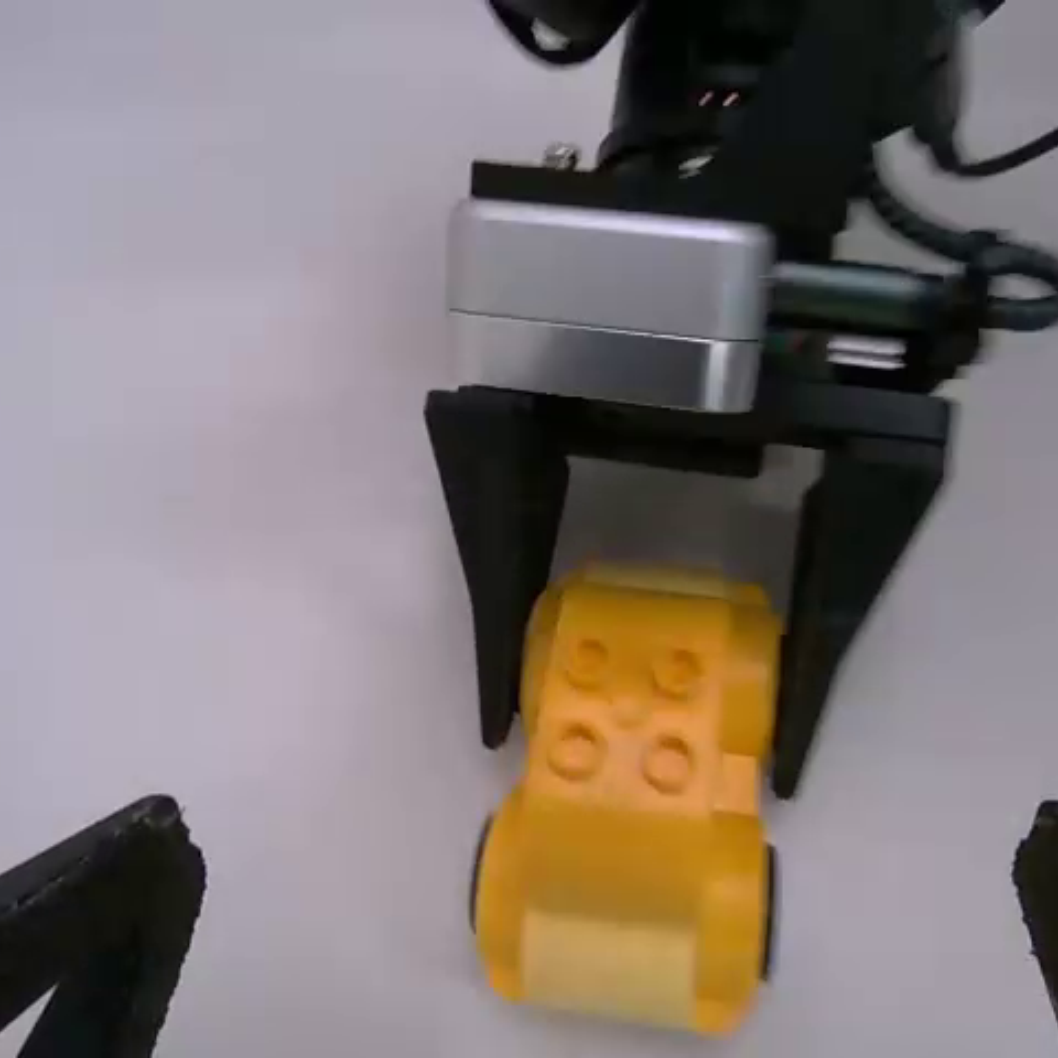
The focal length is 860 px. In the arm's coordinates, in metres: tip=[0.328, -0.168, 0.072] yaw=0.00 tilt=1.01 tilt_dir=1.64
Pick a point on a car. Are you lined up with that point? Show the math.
Car: at (646, 761)
Going straight down, the gripper lands at: (649, 931)
Gap right in the picture: about 0.001 m
Gap up in the picture: about 0.028 m
Picture right, in the arm's axes = (cos(yaw), sin(yaw)) = (cos(0.00), sin(0.00)) = (1.000, 0.000)
Picture up, in the arm's axes = (-sin(yaw), cos(yaw)) = (0.000, 1.000)
Move = gap right * picture right + gap up * picture up = 0.001 * (1.000, 0.000) + 0.028 * (0.000, 1.000) = (0.001, 0.028) m
New position = tip + move = (0.328, -0.168) + (0.001, 0.028) = (0.329, -0.140) m
Distance to move = sqrt(0.001^2 + 0.028^2) = 0.028 m
Lined up (within 0.02 m)? 0.028 >= 0.02, so no
